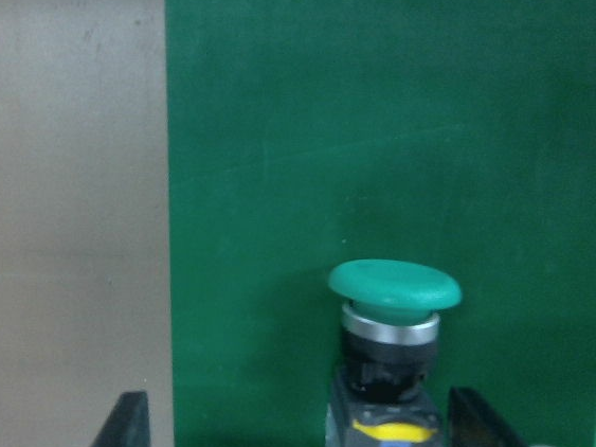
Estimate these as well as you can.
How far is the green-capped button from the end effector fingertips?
5.2 centimetres
